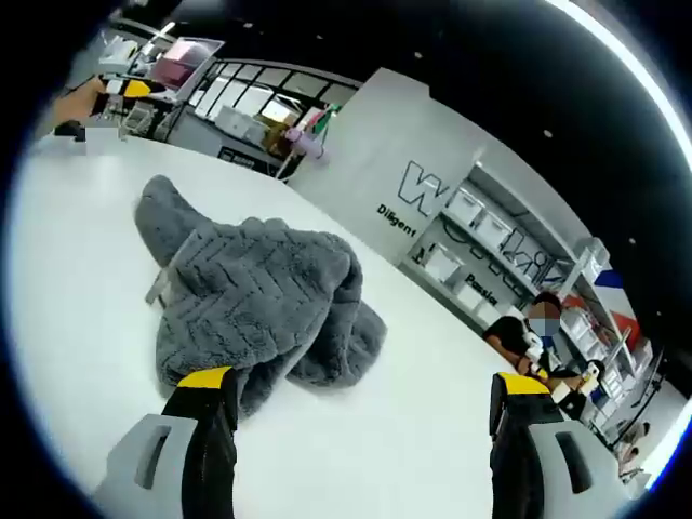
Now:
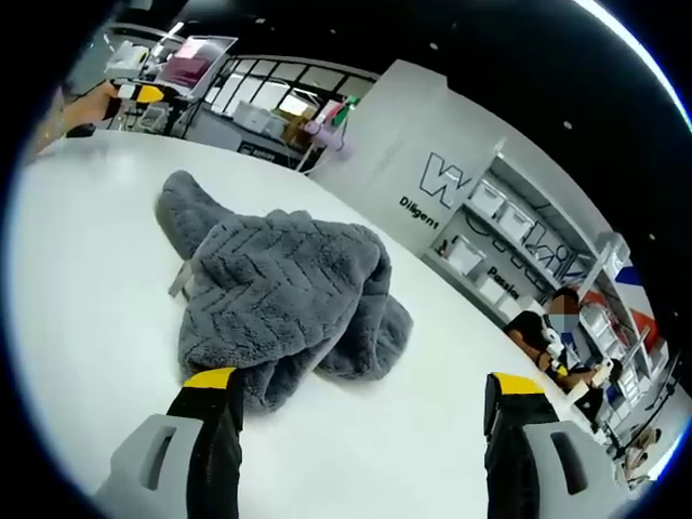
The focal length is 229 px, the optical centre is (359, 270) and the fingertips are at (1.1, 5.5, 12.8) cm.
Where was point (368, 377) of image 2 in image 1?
[340, 384]
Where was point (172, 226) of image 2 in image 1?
[150, 233]
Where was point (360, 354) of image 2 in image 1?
[331, 360]
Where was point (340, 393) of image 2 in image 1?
[313, 399]
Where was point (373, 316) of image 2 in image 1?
[344, 323]
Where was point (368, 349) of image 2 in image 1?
[338, 356]
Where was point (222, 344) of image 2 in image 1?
[198, 353]
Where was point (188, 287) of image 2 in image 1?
[165, 294]
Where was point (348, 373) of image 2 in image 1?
[320, 379]
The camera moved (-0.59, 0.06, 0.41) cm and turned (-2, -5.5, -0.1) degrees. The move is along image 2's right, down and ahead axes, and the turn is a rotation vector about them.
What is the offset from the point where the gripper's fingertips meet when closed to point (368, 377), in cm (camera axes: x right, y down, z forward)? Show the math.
In image 1: (340, 384)
Lens distortion: small
Without the rotation = (340, 384) rotated by (2, 5.5, 0.1) degrees = (362, 374)
Parallax in x = 362 - 368 = -6 px, too small to triangulate
Depth by eye: about 19.0 cm
Right of the camera: about 0.8 cm
Down from the camera: about 9.7 cm
Offset = (right, down, depth) - fingertips = (0.8, 9.7, 19.0) - (1.1, 5.5, 12.8) = (-0.3, 4.2, 6.2) cm
Between the fingers? no
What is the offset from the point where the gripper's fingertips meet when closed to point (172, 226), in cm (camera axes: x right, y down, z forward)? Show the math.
In image 1: (150, 233)
Lens distortion: too large to triangulate
Depth by eye: about 17.7 cm
Right of the camera: about -19.5 cm
Down from the camera: about -4.6 cm
Offset = (right, down, depth) - fingertips = (-19.5, -4.6, 17.7) - (1.1, 5.5, 12.8) = (-20.6, -10.1, 4.9) cm
Between the fingers? no
